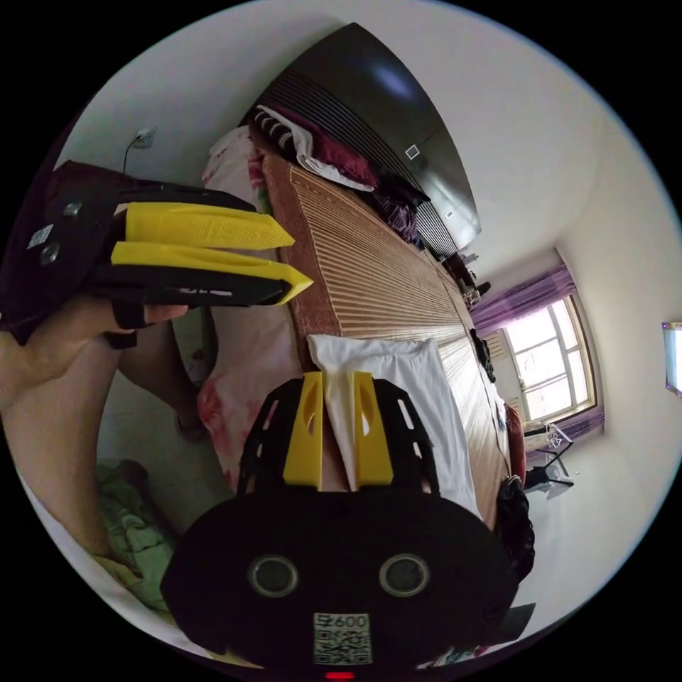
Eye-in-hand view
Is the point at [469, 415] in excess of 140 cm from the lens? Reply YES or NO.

NO

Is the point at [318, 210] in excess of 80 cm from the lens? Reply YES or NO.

NO

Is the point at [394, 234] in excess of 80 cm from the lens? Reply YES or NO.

YES

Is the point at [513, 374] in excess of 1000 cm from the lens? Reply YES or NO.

NO

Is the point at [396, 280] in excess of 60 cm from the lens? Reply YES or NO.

YES

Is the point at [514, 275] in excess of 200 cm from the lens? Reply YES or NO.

YES

